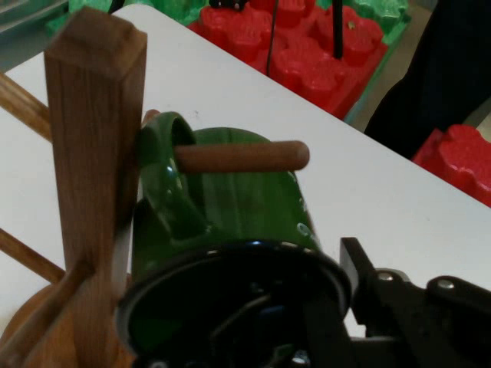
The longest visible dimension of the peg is 0.042 meters.
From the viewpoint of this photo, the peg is 0.140 meters away.
